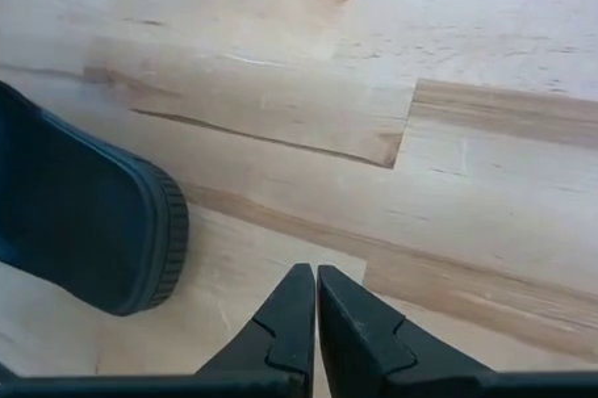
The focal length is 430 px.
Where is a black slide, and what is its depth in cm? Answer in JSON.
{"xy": [29, 197], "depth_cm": 25.5}
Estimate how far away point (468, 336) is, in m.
0.181
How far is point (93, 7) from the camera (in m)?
0.286
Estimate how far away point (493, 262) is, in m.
0.179
